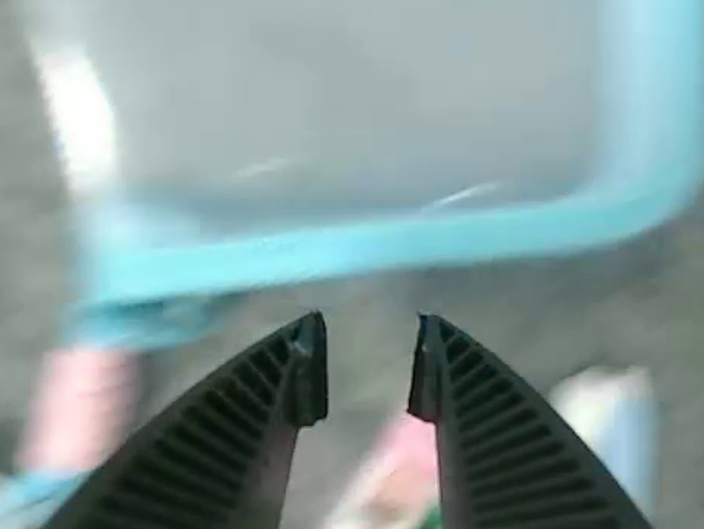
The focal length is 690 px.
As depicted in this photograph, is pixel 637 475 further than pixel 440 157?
Yes

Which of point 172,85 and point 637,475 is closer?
point 172,85

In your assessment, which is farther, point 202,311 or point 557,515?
point 202,311

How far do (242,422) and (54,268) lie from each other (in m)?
0.071

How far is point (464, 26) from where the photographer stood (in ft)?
0.460

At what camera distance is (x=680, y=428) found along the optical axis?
0.169 m

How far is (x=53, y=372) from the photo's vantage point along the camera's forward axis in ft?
0.520

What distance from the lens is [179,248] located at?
5.98 inches

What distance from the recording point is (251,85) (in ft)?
0.465

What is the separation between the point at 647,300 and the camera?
15.9cm

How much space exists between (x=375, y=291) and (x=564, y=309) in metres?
0.044

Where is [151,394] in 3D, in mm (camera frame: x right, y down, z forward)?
(-45, 29, 161)

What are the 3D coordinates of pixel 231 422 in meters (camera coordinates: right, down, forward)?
(-0.017, 0.023, 0.103)

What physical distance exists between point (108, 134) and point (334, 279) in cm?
5.6

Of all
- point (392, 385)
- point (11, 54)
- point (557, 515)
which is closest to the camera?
point (557, 515)

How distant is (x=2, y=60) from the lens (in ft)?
0.455

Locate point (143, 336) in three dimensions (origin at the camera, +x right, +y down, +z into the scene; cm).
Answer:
(-4.6, 1.6, 15.7)

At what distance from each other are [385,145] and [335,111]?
0.013 meters

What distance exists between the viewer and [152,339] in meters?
0.157

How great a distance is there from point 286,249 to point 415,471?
0.064 meters

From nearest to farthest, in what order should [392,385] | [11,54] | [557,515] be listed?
[557,515] < [11,54] < [392,385]

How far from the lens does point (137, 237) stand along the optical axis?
0.151 meters

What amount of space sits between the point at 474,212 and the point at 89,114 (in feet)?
0.272
